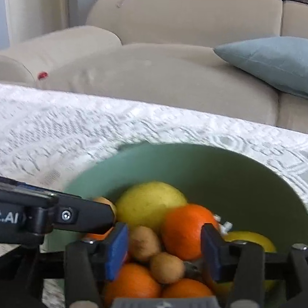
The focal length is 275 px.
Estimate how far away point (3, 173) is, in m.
0.362
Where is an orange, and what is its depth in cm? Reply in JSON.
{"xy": [188, 232], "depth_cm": 19.3}
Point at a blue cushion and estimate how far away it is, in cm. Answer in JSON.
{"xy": [304, 71], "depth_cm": 55.8}
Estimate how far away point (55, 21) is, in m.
2.601
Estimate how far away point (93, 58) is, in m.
0.903
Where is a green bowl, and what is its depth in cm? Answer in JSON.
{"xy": [242, 174], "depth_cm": 24.8}
